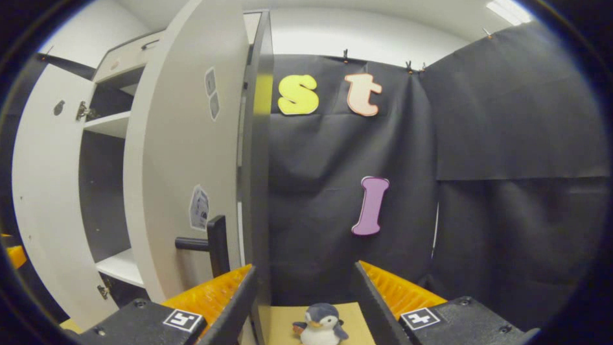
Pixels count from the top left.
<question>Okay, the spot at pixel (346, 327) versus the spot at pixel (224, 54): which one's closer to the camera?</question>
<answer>The spot at pixel (224, 54)</answer>
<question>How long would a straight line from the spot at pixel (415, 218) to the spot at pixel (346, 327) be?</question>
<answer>Approx. 67.7 cm</answer>
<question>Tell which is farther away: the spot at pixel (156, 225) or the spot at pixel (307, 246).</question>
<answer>The spot at pixel (307, 246)</answer>
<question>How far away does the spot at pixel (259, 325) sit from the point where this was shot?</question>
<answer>Approx. 35.3 cm</answer>
